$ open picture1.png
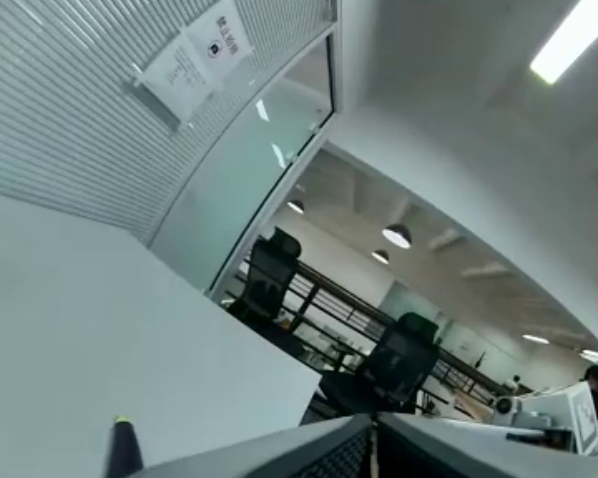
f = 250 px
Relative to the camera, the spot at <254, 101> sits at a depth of 1.43 m.
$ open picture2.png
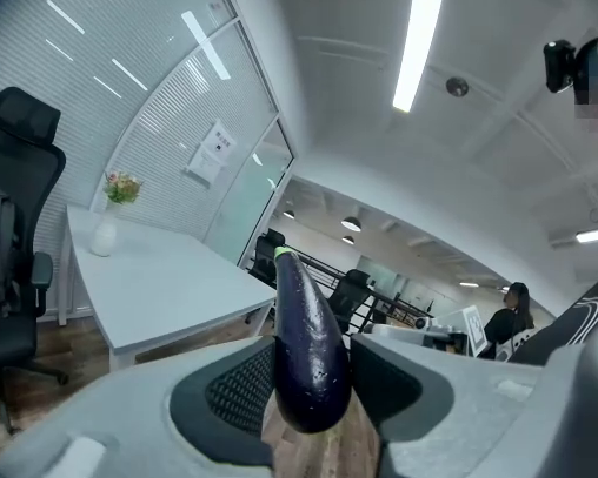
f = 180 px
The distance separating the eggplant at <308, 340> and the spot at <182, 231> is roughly 1.77 m.
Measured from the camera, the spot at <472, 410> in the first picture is 1.40 m away.
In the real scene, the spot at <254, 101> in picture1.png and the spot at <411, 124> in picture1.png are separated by 1.72 m, point to point.
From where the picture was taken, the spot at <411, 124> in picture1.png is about 2.38 m away.
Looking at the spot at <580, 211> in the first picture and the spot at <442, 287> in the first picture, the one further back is the spot at <442, 287> in the first picture.
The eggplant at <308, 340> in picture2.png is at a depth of 0.09 m.
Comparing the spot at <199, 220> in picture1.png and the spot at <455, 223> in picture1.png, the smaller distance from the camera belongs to the spot at <199, 220> in picture1.png.
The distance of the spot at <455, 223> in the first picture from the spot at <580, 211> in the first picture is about 1.81 m.
